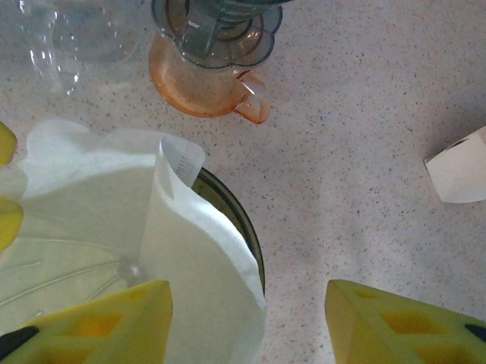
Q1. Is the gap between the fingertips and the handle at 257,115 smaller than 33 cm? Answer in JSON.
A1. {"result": true}

